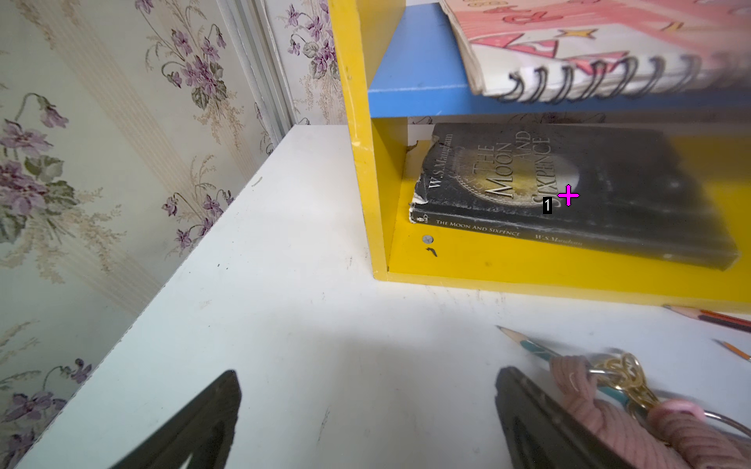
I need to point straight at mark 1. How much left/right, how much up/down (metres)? Move 0.17m right and 0.01m up.
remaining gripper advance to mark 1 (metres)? About 0.15m.
